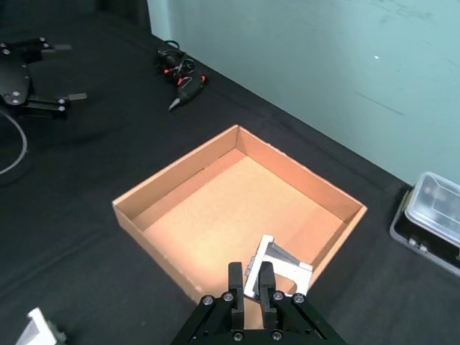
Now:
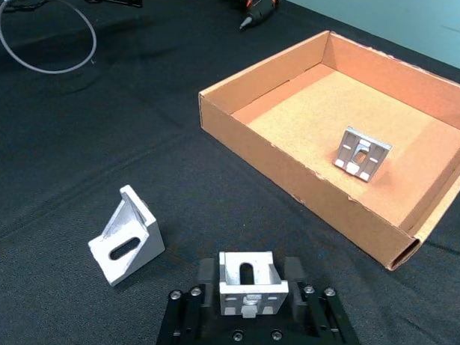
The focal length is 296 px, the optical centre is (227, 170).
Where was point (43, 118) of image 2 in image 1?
out of view
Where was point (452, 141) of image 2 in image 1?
[328, 229]
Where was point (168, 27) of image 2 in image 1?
[104, 105]
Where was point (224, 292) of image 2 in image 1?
out of view
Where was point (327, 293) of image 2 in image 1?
on the gripper
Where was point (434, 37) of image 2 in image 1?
[351, 99]
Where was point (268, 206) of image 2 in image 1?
[165, 304]
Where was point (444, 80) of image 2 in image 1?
[322, 179]
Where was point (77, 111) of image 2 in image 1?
[7, 207]
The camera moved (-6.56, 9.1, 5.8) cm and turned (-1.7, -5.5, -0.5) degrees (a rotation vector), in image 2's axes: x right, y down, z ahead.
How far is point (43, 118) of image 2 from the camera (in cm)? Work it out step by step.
Match in image 1: out of view, so can't triangulate
Estimated depth ≈ 29.1 cm
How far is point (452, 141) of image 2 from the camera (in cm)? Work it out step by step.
Match in image 1: (328, 229)
Lens distortion: small
With the camera's turn undone = (328, 229) rotated by (1.7, 5.5, 0.5) degrees = (360, 223)
Parallax in x = 360 − 452 = -92 px
Pixels from centre = 360 − 227 = 133 px
Depth = (focal length × move right − pixels from centre × move ahead) ÷ parallax = (296 × (-6.56) − 133 × 5.8) ÷ (-92) = (-1941.76 − 771.4) ÷ (-92) = -2713.16 ÷ (-92) = 29.5 cm
